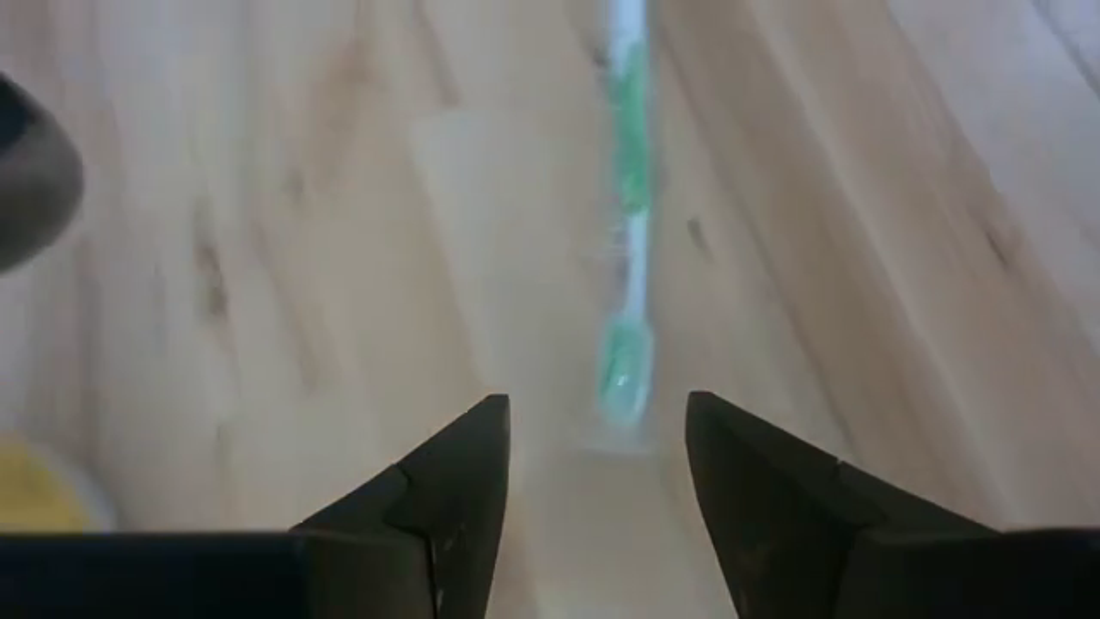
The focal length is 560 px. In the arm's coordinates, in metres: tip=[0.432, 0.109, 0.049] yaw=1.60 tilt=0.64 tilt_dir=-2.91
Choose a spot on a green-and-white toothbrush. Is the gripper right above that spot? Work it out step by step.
Green-and-white toothbrush: pixel (626, 368)
Where the gripper would land: (618, 433)
Offset right in the image ~ 0.004 m
Offset up in the image ~ 0.019 m
Image right, in the arm's axes = (cos(yaw), sin(yaw)) = (cos(1.60), sin(1.60)) = (-0.029, 1.000)
Image up, in the arm's axes = (-sin(yaw), cos(yaw)) = (-1.000, -0.029)
Move = offset right * image right + offset up * image up = 0.004 * (-0.029, 1.000) + 0.019 * (-1.000, -0.029) = (-0.019, 0.003) m
Target = tip + move = (0.432, 0.109) + (-0.019, 0.003) = (0.413, 0.112) m
Distance to move = sqrt((-0.019)**2 + 0.003**2) = 0.019 m
Lined up (within 0.02 m)? 0.019 < 0.02, so yes
